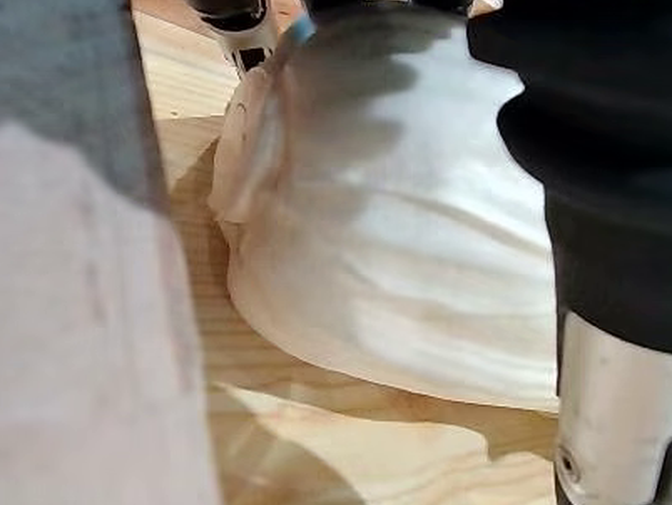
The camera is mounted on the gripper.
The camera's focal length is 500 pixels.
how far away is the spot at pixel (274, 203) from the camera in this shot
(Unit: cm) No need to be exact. ~12 centimeters.
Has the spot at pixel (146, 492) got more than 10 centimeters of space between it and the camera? No.
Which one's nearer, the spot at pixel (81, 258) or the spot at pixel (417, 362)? The spot at pixel (81, 258).
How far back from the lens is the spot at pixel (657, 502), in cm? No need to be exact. ~8 centimeters.
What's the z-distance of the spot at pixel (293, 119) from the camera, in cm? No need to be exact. ~12 centimeters.
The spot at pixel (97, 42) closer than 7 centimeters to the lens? No.
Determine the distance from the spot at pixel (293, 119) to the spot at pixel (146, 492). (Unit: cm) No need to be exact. ~8 centimeters.
